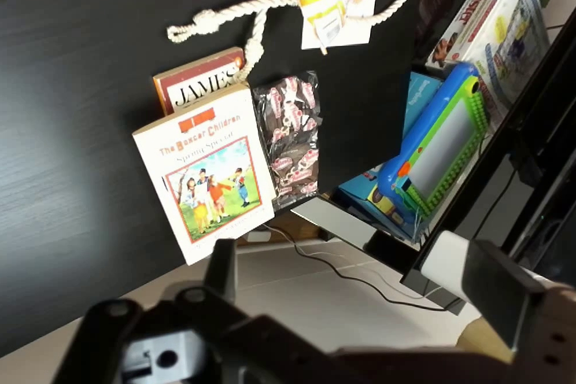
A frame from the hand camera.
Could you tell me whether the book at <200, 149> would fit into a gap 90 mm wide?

No.

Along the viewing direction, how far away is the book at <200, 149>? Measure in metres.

0.469

